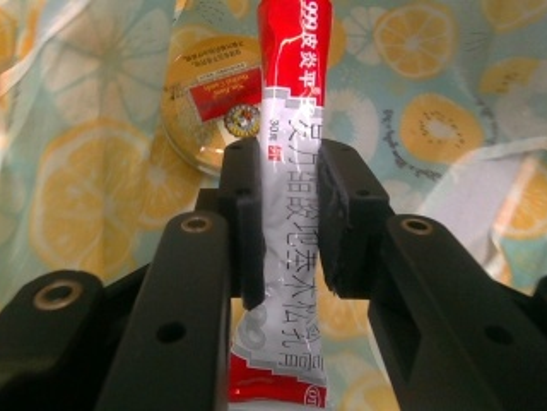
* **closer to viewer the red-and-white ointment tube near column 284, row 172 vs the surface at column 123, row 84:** the red-and-white ointment tube near column 284, row 172
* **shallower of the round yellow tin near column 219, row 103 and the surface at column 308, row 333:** the surface at column 308, row 333
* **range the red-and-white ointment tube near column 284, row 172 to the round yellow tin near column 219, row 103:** 8.5cm
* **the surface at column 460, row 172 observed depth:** 20.9cm
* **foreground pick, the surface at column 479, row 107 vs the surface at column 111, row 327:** the surface at column 111, row 327
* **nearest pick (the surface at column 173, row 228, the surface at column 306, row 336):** the surface at column 173, row 228
